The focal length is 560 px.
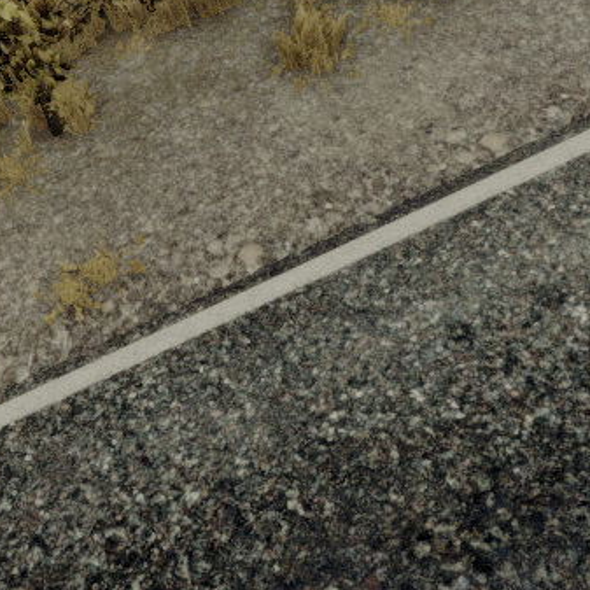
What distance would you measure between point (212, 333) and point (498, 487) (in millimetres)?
1770

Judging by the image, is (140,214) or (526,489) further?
(140,214)

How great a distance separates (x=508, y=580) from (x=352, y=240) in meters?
2.13

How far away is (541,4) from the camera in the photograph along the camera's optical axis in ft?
17.4

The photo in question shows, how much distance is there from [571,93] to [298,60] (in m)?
2.12

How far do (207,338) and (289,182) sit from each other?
60.0 inches

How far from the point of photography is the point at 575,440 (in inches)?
120

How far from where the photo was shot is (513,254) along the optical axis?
372cm

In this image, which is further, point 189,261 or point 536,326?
point 189,261

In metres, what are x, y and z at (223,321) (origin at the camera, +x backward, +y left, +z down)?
(-3.59, 0.48, 0.17)

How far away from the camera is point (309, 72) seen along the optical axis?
5.06 metres

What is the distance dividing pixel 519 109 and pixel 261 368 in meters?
2.91

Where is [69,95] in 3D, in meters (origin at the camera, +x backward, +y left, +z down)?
(-4.54, 1.93, -1.69)

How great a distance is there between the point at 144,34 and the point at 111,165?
186 centimetres

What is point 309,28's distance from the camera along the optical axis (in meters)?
4.87

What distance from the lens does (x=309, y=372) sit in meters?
3.34

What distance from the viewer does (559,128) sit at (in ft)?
14.6

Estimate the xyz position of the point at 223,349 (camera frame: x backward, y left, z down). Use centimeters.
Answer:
(-346, 47, 34)

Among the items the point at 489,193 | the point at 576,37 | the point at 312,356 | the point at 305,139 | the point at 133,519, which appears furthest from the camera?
the point at 576,37

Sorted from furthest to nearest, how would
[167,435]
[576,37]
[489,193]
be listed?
[576,37], [489,193], [167,435]

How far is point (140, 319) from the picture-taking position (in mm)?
3762

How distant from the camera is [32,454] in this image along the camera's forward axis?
313 centimetres

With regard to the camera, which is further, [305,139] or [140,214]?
[305,139]
